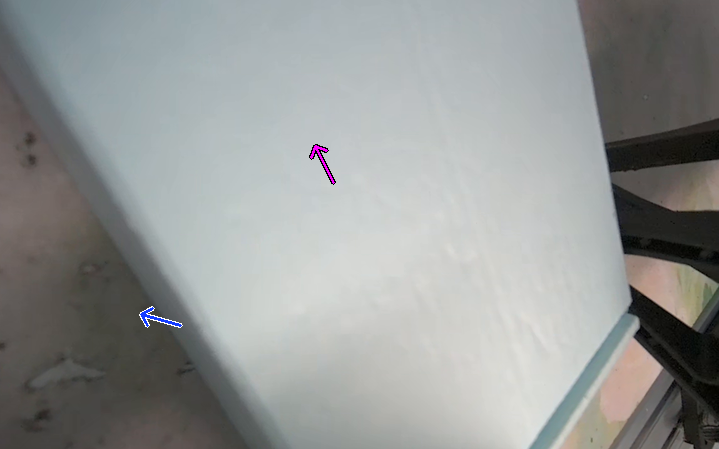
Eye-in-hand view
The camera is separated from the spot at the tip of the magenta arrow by 63 millimetres.
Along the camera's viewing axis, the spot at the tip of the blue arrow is 86 millimetres out.
